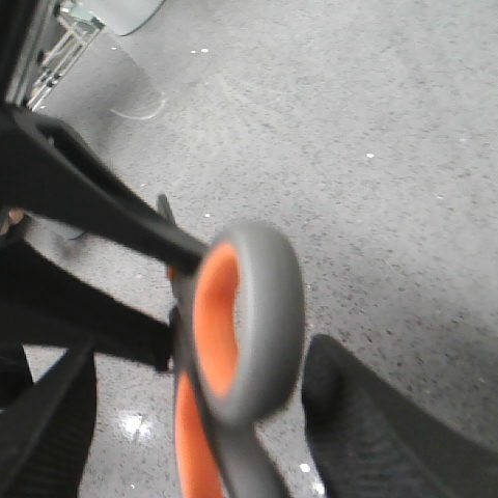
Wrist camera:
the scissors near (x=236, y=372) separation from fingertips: 1.0in
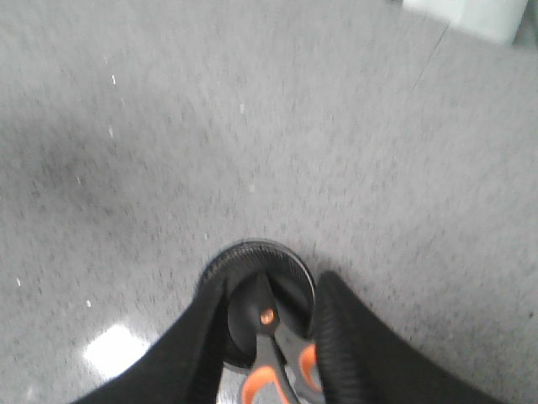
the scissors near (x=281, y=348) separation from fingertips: 6.3in
